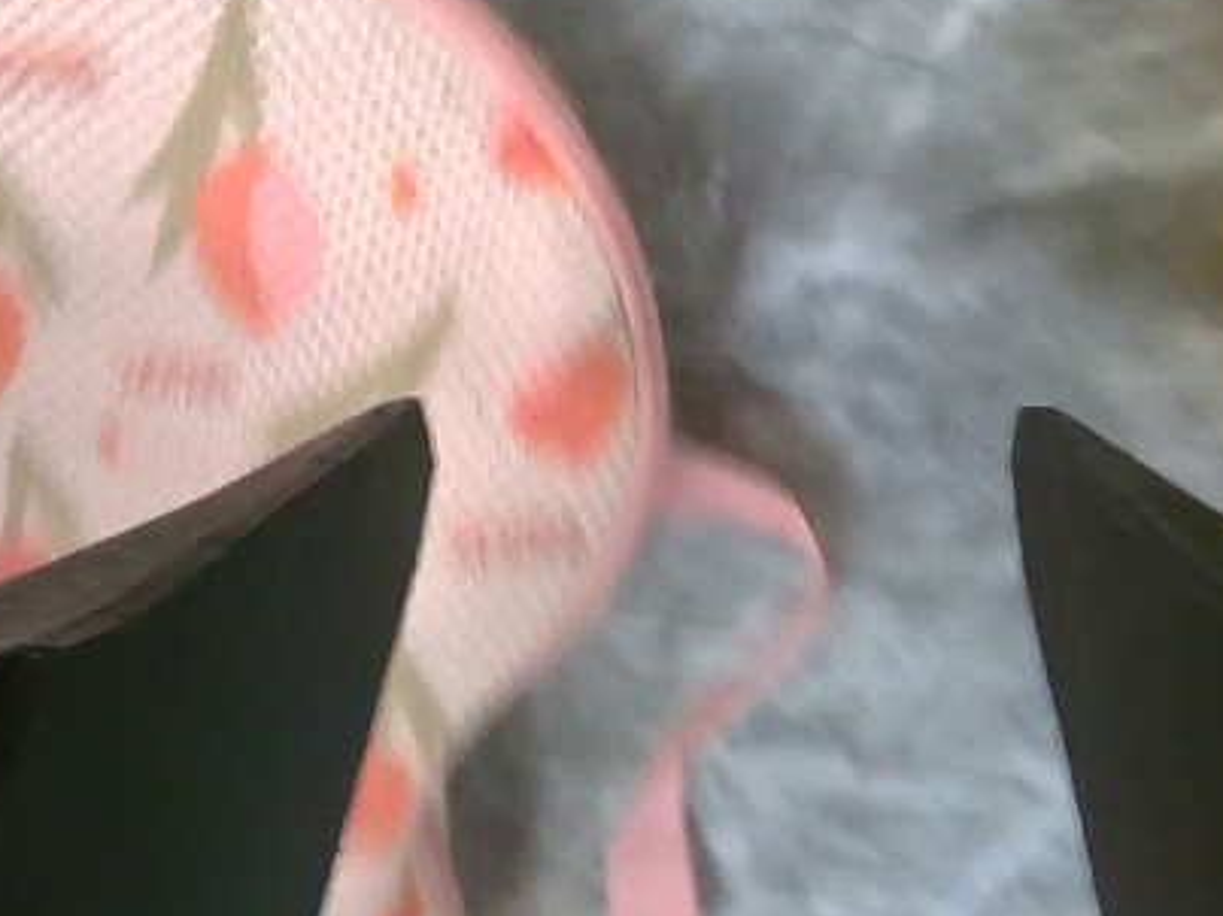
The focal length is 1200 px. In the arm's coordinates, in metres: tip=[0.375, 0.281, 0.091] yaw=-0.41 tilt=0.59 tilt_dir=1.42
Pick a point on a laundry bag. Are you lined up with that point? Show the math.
Laundry bag: pixel (162, 174)
Spot straight below the gripper: (802, 265)
Error right in the picture ≈ -0.091 m
Error up in the picture ≈ 0.026 m
Picture right, in the arm's axes = (cos(yaw), sin(yaw)) = (cos(-0.41), sin(-0.41)) = (0.917, -0.399)
Picture up, in the arm's axes = (-sin(yaw), cos(yaw)) = (0.399, 0.917)
Move = error right × picture right + error up × picture up = -0.091 × (0.917, -0.399) + 0.026 × (0.399, 0.917) = (-0.073, 0.060) m
Goal = tip + move = (0.375, 0.281) + (-0.073, 0.060) = (0.302, 0.341) m
Distance to move = √((-0.073)² + 0.060²) = 0.094 m
Lined up (within 0.02 m)? 0.094 ≥ 0.02, so no
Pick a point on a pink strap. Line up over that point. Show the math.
Pink strap: pixel (653, 884)
Spot straight below the gripper: (802, 265)
Error right in the picture ≈ -0.034 m
Error up in the picture ≈ -0.151 m
Picture right, in the arm's axes = (cos(yaw), sin(yaw)) = (cos(-0.41), sin(-0.41)) = (0.917, -0.399)
Picture up, in the arm's axes = (-sin(yaw), cos(yaw)) = (0.399, 0.917)
Move = error right × picture right + error up × picture up = -0.034 × (0.917, -0.399) + (-0.151) × (0.399, 0.917) = (-0.091, -0.125) m
Goal = tip + move = (0.375, 0.281) + (-0.091, -0.125) = (0.284, 0.156) m
Distance to move = √((-0.091)² + (-0.125)²) = 0.155 m
Lined up before the move (within 0.02 m)? 0.155 ≥ 0.02, so no
